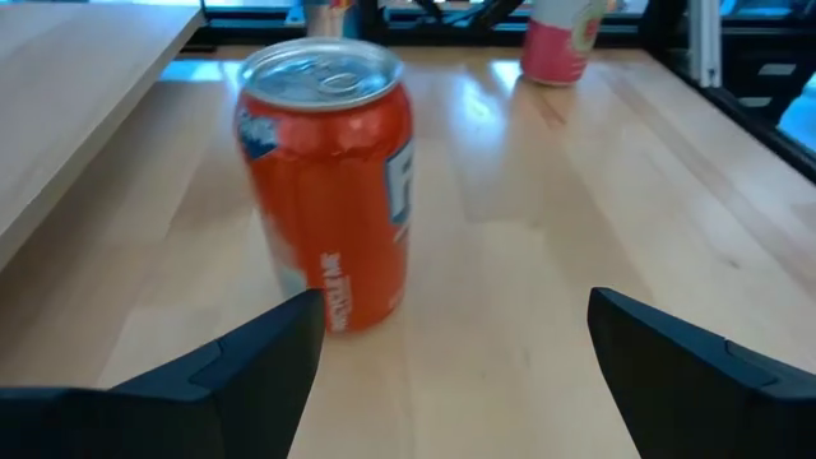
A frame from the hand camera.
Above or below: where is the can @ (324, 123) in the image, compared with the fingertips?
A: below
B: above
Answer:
B
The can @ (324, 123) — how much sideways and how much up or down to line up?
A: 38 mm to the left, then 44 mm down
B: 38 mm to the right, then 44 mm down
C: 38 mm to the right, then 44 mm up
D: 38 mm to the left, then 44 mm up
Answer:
D
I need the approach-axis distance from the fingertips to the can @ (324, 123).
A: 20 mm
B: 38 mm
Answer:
B
